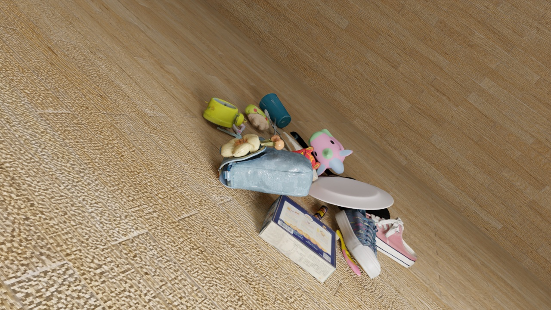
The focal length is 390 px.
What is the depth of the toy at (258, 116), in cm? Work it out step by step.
Edge pixels: (246, 106), (268, 129)
True size across the line of sight ≈ 9.9 cm
Apparent size = √((268 - 246)² + (129 - 106)²) = 32 px
Distance = focal length × true size / apparent size = 390 × 9.9 / 32 = 120.7 cm
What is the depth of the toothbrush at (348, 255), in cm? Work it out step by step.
Edge pixels: (336, 230), (359, 275)
True size across the line of sight ≈ 11.2 cm
Apparent size = √((359 - 336)² + (275 - 230)²) = 51 px
Distance = focal length × true size / apparent size = 390 × 11.2 / 51 = 85.6 cm
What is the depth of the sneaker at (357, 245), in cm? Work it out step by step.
Edge pixels: (349, 208), (375, 277)
True size across the line of sight ≈ 16.6 cm
Apparent size = √((375 - 349)² + (277 - 208)²) = 74 px
Distance = focal length × true size / apparent size = 390 × 16.6 / 74 = 87.5 cm
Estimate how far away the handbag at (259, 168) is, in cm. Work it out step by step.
Edge pixels: (220, 163), (313, 176)
True size across the line of sight ≈ 18.8 cm
Apparent size = √((313 - 220)² + (176 - 163)²) = 94 px
Distance = focal length × true size / apparent size = 390 × 18.8 / 94 = 78.0 cm
